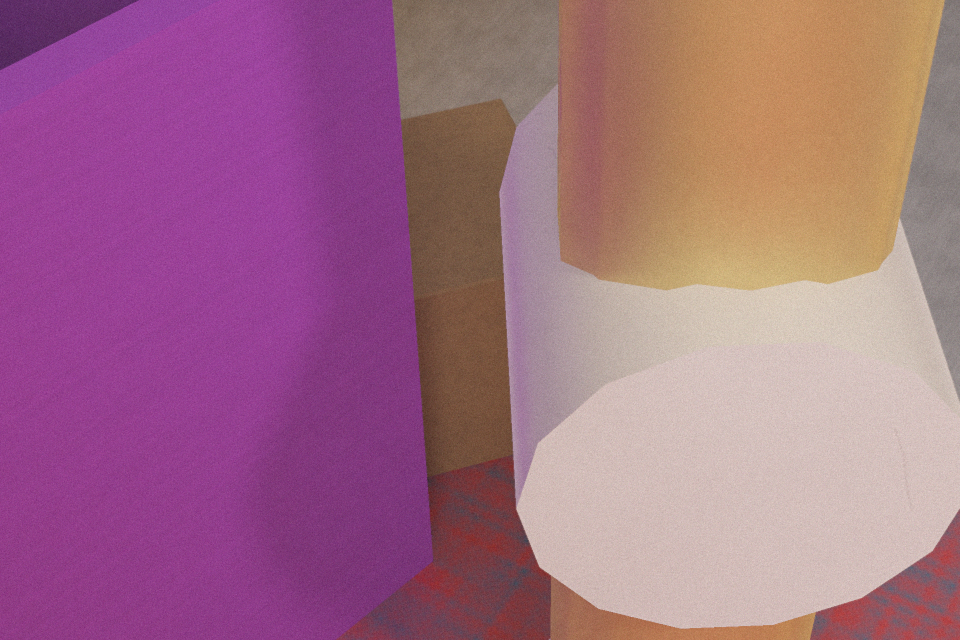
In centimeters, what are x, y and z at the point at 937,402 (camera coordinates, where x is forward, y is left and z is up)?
(24.1, -6.9, -1.3)

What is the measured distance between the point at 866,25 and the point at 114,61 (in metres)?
0.146

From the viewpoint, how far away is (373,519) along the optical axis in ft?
1.453

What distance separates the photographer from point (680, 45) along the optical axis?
0.212 meters

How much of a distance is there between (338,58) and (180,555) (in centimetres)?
13.0

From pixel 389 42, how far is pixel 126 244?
0.242 feet

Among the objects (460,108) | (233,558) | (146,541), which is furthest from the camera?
(460,108)

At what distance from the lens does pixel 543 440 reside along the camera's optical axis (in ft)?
0.803

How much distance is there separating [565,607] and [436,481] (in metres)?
0.179

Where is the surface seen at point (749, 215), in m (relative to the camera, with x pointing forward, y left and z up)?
(0.229, -0.039, 0.015)

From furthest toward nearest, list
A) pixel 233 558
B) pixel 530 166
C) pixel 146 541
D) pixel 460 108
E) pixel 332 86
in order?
pixel 460 108 → pixel 233 558 → pixel 146 541 → pixel 332 86 → pixel 530 166

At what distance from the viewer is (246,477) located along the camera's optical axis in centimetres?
38.9

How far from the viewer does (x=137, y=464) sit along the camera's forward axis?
356 millimetres

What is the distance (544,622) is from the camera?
0.464 meters

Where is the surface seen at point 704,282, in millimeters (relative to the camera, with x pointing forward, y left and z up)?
(240, -34, 6)

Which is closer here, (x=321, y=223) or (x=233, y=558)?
(x=321, y=223)

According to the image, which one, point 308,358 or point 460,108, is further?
point 460,108

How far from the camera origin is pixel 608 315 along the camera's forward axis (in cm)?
24.5

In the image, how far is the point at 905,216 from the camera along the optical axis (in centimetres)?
170.4

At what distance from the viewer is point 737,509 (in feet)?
0.846

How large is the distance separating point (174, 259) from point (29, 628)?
0.094 m

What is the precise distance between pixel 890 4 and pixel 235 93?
0.498ft
